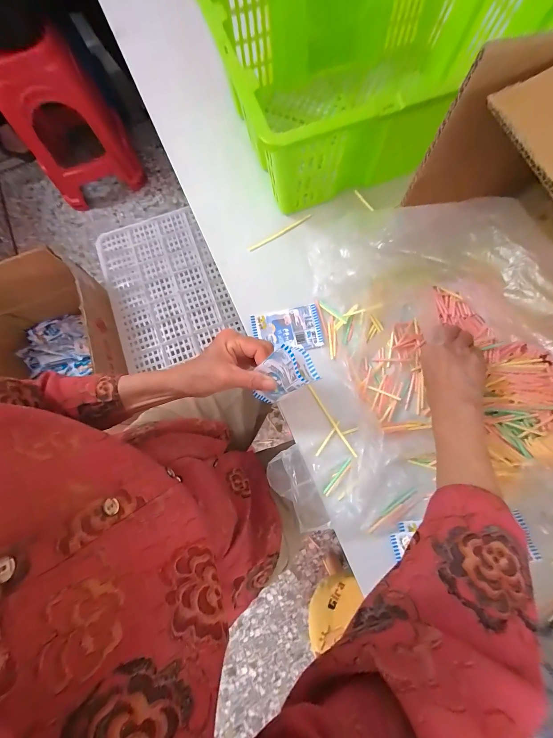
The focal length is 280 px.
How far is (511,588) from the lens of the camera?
0.647ft

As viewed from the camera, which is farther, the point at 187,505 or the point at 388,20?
the point at 388,20

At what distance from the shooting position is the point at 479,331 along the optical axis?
0.41m

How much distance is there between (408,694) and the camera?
0.485ft

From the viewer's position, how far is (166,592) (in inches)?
8.18

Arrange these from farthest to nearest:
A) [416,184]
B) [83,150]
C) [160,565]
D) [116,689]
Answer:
[83,150], [416,184], [160,565], [116,689]

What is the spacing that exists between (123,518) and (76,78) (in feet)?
4.20

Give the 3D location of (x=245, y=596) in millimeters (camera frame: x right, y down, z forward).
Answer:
(-50, 360, 444)

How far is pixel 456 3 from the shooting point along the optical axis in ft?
1.61

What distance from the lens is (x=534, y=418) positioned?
383 millimetres

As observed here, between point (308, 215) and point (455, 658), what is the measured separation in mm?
545

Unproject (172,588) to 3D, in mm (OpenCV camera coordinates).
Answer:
(-78, 165, 210)

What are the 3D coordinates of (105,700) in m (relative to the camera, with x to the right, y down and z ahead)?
(-0.088, 0.170, 0.144)

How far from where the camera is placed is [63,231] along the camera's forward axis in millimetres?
1212

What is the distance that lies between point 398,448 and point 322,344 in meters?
0.18

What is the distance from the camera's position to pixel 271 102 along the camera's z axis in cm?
54.8

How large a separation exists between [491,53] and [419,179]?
102mm

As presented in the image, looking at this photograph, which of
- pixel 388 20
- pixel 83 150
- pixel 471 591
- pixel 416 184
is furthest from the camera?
pixel 83 150

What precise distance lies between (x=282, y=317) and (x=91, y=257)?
46.02 inches

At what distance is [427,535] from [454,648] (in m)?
0.08

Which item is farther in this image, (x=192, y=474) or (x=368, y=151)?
(x=368, y=151)

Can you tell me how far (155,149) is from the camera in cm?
125.1

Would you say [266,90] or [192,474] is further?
[266,90]
